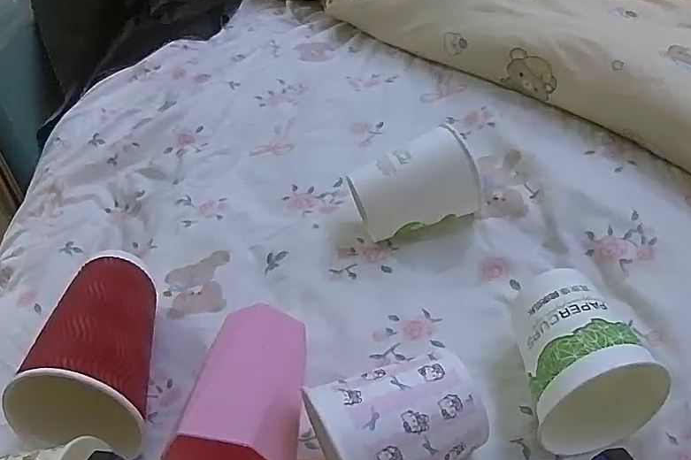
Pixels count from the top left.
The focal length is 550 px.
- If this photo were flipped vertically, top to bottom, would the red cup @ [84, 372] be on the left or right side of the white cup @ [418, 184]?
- Left
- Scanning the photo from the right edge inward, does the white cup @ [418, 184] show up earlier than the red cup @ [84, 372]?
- Yes
